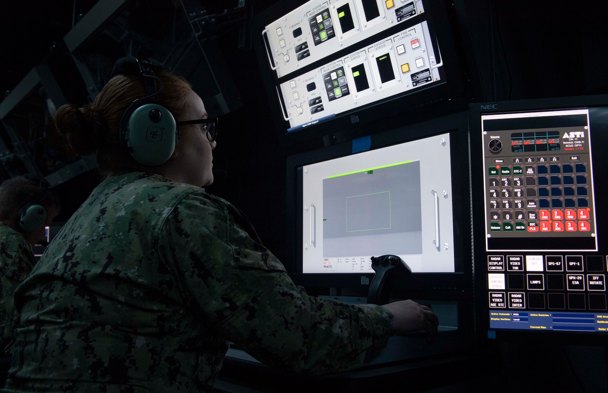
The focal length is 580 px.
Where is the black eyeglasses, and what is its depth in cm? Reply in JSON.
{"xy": [207, 126], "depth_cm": 110.3}
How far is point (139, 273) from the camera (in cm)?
80.5
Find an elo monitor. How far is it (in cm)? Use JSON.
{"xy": [383, 209], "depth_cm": 127.7}
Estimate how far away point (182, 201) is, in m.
0.83
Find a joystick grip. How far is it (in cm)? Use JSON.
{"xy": [385, 277], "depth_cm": 108.5}
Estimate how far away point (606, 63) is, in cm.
122.3
